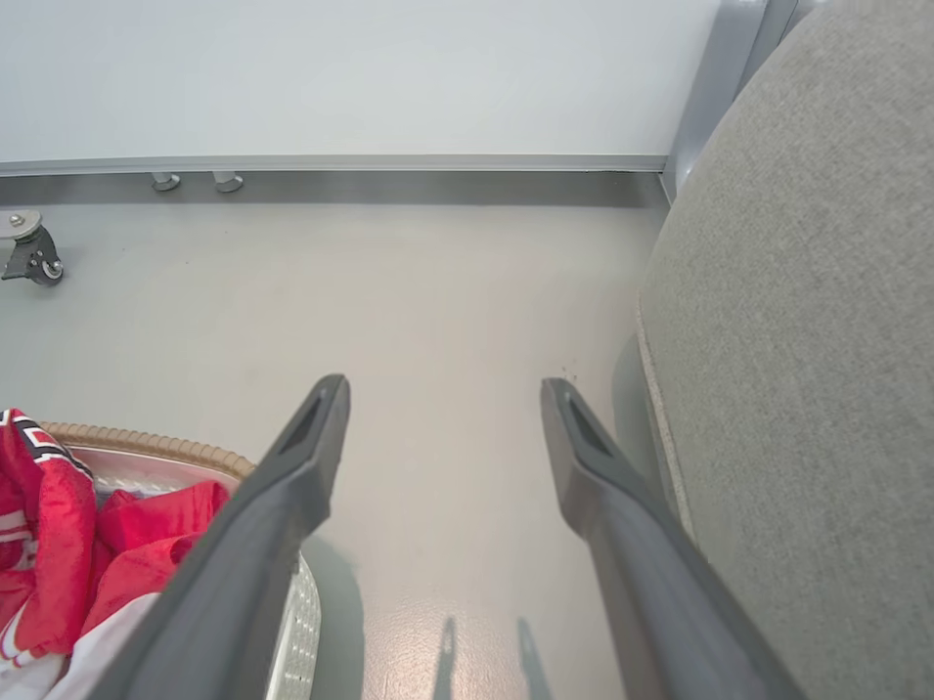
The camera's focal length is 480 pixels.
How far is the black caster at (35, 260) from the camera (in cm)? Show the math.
Actual span ≈ 6.4 cm
Endpoints: (32, 281), (41, 226)
Apparent span = √((41 - 32)² + (281 - 226)²) = 56 px
Distance = focal length × actual span / apparent span = 480 × 6.4 / 56 = 54.9 cm
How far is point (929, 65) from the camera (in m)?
0.146
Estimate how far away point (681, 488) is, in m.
0.257
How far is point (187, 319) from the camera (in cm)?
52.2
